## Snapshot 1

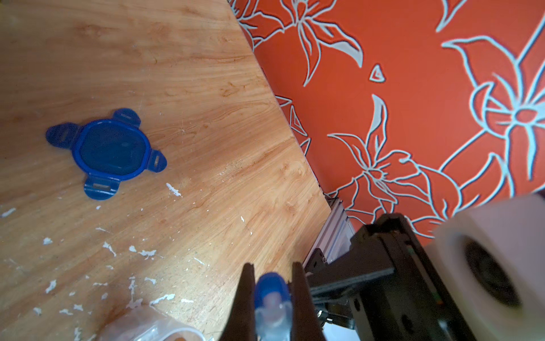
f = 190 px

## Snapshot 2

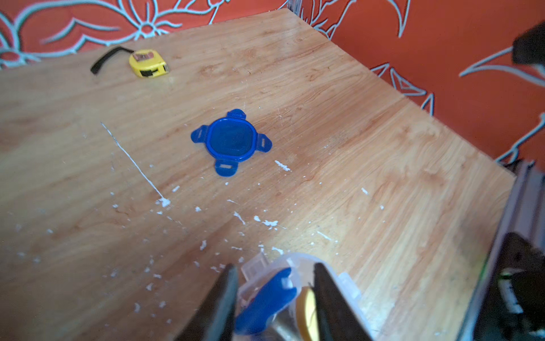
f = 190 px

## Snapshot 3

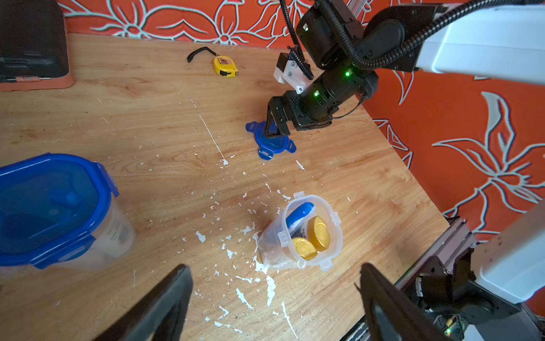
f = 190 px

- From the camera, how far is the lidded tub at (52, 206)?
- 15.3 centimeters
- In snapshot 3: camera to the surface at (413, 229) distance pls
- 48.7 centimeters
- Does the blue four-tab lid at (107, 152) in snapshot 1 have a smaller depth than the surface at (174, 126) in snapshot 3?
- yep
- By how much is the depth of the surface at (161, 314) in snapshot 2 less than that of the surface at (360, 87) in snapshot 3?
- 8.2 centimeters
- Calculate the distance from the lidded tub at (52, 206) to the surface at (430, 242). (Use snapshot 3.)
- 68.0 centimeters
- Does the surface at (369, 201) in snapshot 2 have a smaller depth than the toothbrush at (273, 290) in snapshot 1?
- nope
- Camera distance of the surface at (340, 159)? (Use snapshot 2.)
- 33.8 centimeters
